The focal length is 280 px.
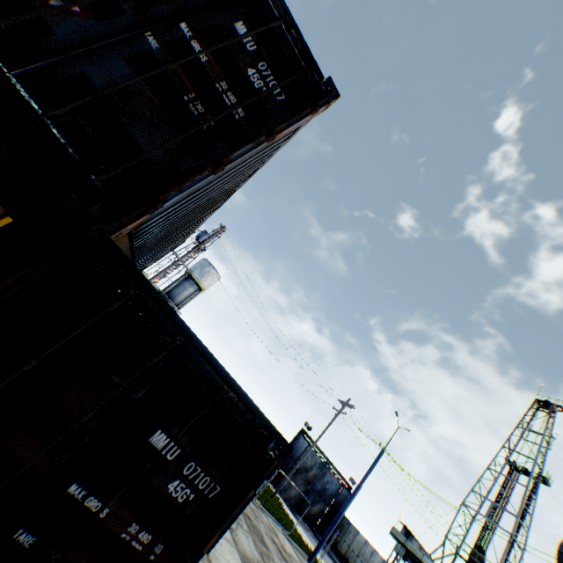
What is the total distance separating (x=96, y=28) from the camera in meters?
2.29

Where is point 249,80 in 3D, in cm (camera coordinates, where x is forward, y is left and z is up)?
(289, 33, 206)

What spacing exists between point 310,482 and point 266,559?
24.5m

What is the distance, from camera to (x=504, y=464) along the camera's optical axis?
38.8 metres

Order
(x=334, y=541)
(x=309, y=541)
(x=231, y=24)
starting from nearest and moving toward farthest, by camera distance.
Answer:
(x=231, y=24), (x=309, y=541), (x=334, y=541)

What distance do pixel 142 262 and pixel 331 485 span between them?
3564cm

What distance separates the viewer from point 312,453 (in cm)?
3164

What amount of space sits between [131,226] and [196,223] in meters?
5.78

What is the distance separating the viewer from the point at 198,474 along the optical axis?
7.90 ft

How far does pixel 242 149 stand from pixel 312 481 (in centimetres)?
3755

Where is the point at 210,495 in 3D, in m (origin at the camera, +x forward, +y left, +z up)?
(2.45, 0.62, -1.87)

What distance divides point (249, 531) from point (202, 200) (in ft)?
43.5

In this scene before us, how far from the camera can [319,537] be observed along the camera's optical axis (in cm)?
3025

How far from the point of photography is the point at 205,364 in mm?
2467

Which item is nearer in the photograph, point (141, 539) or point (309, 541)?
point (141, 539)

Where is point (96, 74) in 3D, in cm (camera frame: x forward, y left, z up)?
(228, 150, 168)

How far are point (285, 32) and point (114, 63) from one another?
1860 millimetres

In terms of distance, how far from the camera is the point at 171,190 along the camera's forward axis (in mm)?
2475

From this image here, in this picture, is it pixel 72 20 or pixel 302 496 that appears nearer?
pixel 72 20

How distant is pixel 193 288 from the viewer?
40156 mm

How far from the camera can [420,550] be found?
110 ft

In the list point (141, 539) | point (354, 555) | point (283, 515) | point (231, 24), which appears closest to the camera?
point (141, 539)

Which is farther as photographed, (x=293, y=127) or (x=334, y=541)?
(x=334, y=541)
